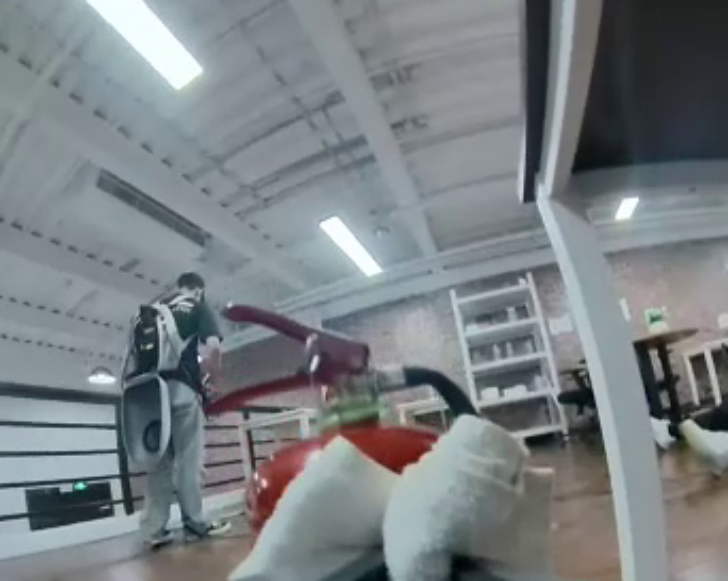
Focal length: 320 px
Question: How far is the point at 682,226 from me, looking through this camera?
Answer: Approximately 3.58 m

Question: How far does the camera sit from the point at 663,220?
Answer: Approximately 3.55 m

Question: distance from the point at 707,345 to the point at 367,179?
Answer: Approximately 4.48 m

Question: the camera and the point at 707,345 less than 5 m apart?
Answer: Yes

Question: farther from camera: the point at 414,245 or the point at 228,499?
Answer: The point at 414,245

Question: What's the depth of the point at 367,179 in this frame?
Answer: Approximately 3.56 m

